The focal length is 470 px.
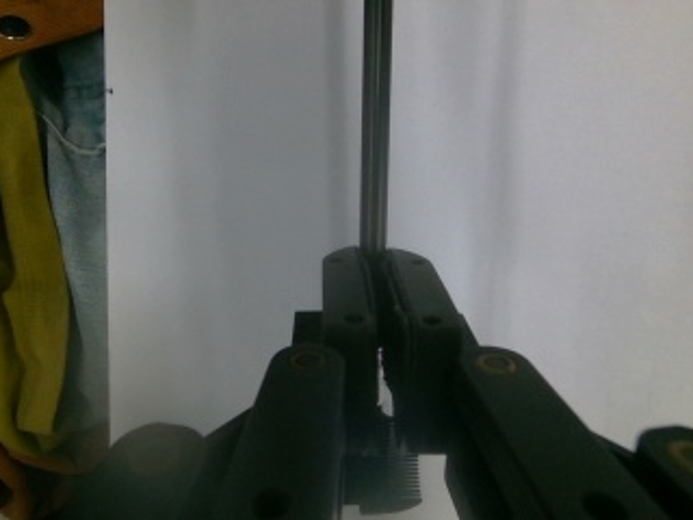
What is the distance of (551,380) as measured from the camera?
0.522 ft

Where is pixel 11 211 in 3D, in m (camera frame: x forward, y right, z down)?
(0.218, -0.160, -0.023)

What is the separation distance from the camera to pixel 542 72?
0.498ft

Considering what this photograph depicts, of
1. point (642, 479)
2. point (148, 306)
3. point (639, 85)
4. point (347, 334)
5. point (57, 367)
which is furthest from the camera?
point (57, 367)

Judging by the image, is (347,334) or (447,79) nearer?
(347,334)

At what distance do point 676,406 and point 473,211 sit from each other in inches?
3.57

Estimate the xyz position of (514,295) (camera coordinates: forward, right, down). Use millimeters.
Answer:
(158, 56, 12)

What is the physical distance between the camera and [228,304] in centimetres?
17.0

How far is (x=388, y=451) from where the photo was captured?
0.292ft

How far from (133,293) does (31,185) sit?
0.330 ft

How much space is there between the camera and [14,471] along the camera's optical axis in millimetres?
266

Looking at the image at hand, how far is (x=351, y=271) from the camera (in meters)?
0.10

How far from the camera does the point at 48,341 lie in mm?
222

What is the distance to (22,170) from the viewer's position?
0.22m

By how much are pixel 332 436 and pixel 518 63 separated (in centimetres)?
14.1

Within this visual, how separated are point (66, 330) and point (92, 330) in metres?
0.01

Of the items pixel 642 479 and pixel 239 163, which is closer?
pixel 642 479
